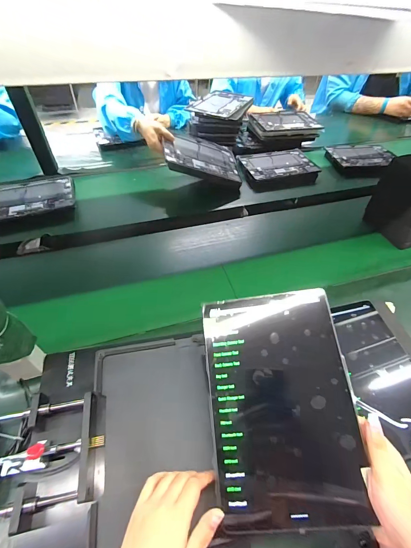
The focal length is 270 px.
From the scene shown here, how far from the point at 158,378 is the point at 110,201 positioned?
57.6cm

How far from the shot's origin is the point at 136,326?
63.8 centimetres

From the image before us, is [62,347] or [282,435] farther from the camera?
[62,347]

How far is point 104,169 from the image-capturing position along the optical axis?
1038 millimetres

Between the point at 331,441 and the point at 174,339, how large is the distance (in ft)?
0.94

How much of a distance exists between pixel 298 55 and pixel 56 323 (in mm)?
559

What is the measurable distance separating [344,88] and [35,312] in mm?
1746

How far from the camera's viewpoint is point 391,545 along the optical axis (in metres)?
0.26

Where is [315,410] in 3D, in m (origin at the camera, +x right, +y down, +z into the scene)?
(0.129, 0.160, 0.313)

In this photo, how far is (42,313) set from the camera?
51.6cm

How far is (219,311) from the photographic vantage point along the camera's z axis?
372mm

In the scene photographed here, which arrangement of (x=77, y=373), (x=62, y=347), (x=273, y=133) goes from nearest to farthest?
(x=77, y=373) < (x=62, y=347) < (x=273, y=133)

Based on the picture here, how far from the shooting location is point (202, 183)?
0.88 m

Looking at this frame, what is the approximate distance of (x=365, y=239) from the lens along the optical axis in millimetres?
795

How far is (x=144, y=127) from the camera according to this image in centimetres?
81.4

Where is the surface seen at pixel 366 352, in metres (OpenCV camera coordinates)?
(0.301, 0.147, 0.497)

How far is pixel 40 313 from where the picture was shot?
0.51 m

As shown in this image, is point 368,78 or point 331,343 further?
point 368,78

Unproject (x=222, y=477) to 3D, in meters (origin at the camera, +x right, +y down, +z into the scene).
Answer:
(0.019, 0.232, 0.306)

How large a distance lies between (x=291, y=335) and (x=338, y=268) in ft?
1.62

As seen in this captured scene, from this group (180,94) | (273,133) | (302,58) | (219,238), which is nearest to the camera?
(302,58)

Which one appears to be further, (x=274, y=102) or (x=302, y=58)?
(x=274, y=102)

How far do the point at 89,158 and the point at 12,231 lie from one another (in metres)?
0.43
